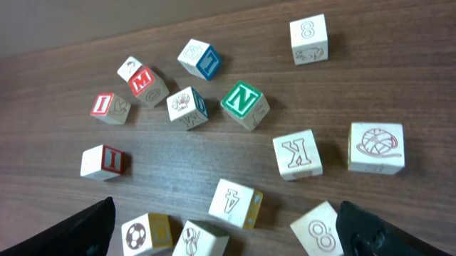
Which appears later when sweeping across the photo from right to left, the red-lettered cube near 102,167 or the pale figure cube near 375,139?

the red-lettered cube

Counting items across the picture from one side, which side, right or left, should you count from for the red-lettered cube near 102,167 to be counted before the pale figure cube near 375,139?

left

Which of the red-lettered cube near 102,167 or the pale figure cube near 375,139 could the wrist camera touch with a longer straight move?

the red-lettered cube

